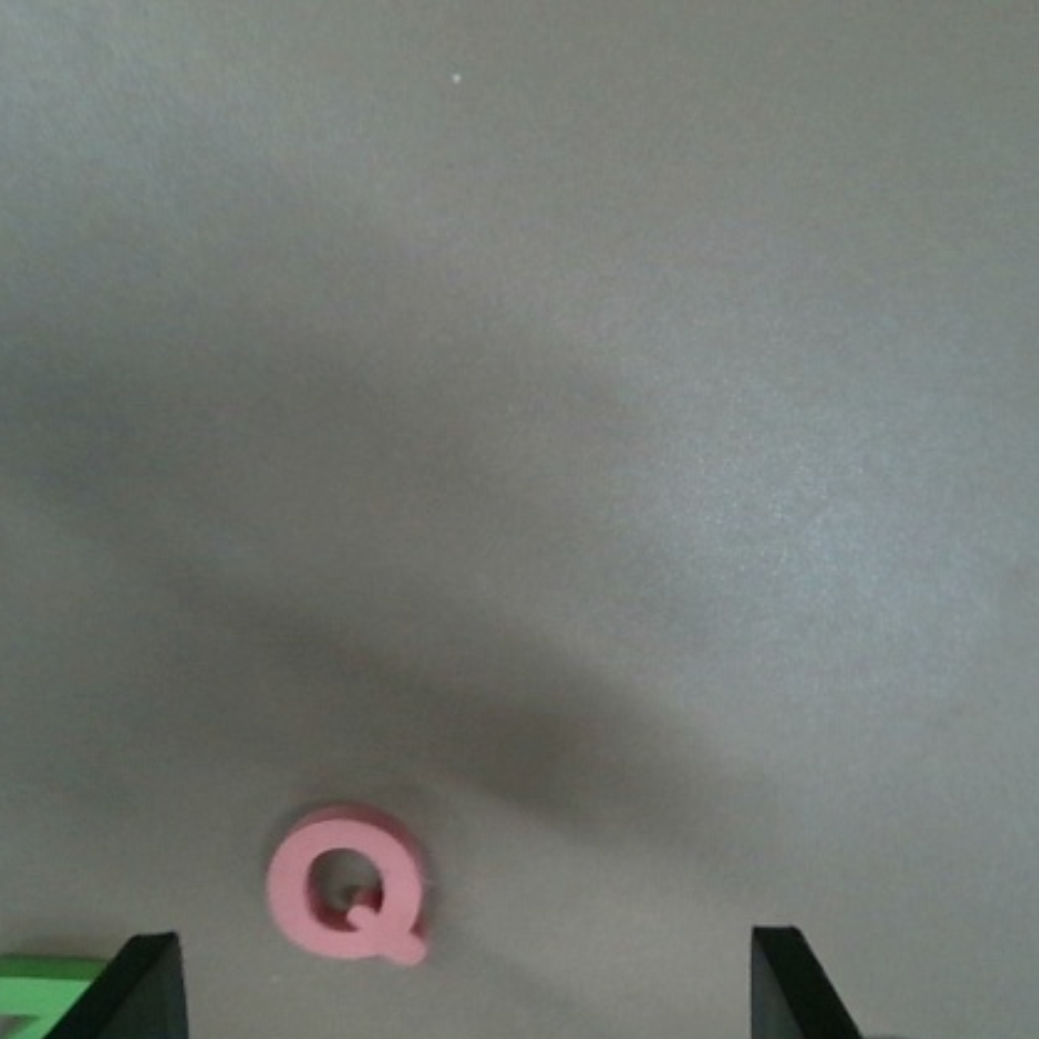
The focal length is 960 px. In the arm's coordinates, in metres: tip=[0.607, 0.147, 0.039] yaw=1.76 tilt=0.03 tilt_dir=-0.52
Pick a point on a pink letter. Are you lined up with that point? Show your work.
Pink letter: pixel (380, 923)
Going straight down, the gripper lands at: (484, 843)
Error right in the image: about -0.021 m
Error up in the image: about -0.016 m
Image right, in the arm's axes = (cos(yaw), sin(yaw)) = (cos(1.76), sin(1.76)) = (-0.188, 0.982)
Image up, in the arm's axes = (-sin(yaw), cos(yaw)) = (-0.982, -0.188)
Move = error right * image right + error up * image up = -0.021 * (-0.188, 0.982) + (-0.016) * (-0.982, -0.188) = (0.020, -0.018) m
Goal = tip + move = (0.607, 0.147) + (0.020, -0.018) = (0.627, 0.129) m
Length of the move = sqrt(0.020^2 + (-0.018)^2) = 0.027 m
Lined up (within 0.02 m)? 0.027 >= 0.02, so no
